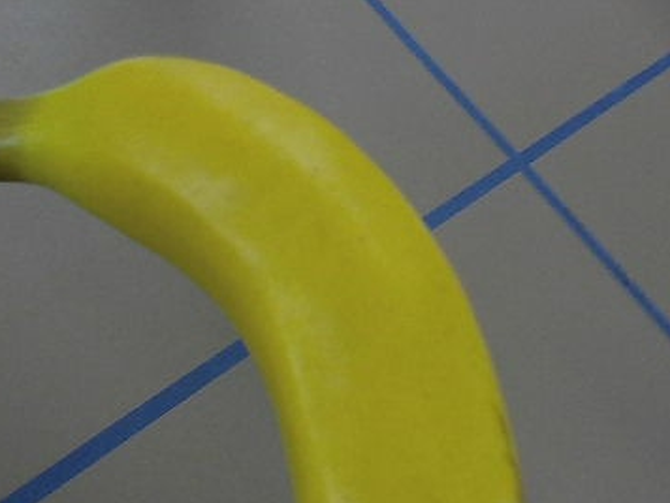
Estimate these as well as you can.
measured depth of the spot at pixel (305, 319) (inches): 4.5
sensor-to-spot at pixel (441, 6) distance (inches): 24.1
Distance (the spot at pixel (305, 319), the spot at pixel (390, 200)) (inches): 0.9
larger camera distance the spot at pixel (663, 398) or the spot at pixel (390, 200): spot at pixel (663, 398)
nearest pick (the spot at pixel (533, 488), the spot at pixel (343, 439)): spot at pixel (343, 439)
